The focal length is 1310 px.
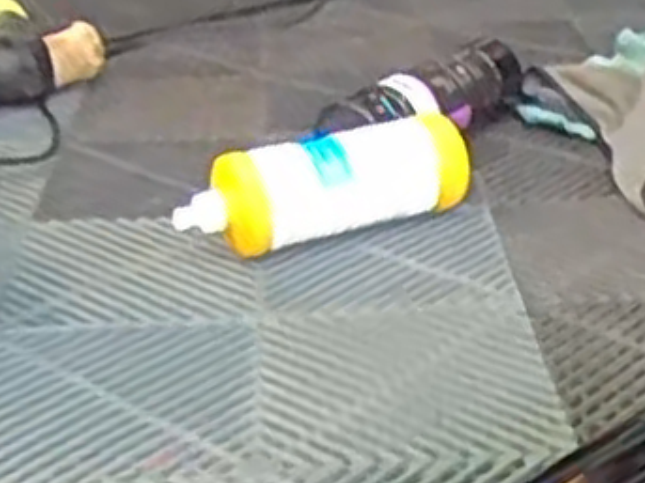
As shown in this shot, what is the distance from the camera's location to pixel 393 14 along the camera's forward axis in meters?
1.648

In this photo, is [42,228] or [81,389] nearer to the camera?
[81,389]

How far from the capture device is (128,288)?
0.998 m

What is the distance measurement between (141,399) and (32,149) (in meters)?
0.437

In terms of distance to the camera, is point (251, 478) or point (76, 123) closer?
point (251, 478)

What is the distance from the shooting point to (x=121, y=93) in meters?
1.406

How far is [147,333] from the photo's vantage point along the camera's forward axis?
0.939 m

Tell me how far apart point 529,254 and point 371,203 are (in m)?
0.136

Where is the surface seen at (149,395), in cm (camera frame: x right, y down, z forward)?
(-11.4, 10.2, 87.3)

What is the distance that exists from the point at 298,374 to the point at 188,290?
149mm

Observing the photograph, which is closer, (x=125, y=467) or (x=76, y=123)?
(x=125, y=467)

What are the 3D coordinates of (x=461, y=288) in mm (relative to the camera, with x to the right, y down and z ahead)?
(106, 36, 988)

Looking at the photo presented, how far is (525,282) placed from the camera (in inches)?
38.86

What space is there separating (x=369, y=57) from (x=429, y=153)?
430 mm

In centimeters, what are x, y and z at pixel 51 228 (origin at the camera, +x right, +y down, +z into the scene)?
(-22.2, -1.0, 110.3)

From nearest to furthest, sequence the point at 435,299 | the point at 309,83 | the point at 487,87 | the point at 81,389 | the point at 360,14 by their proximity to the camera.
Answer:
the point at 81,389 → the point at 435,299 → the point at 487,87 → the point at 309,83 → the point at 360,14

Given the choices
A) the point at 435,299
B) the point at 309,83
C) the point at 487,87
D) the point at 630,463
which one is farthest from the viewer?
the point at 309,83

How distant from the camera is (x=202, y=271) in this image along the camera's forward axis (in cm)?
103.3

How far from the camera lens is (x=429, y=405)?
840 mm

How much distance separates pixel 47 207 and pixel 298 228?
228 millimetres

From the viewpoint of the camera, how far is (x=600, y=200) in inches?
45.53

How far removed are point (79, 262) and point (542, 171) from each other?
42.8cm

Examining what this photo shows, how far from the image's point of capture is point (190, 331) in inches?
37.16
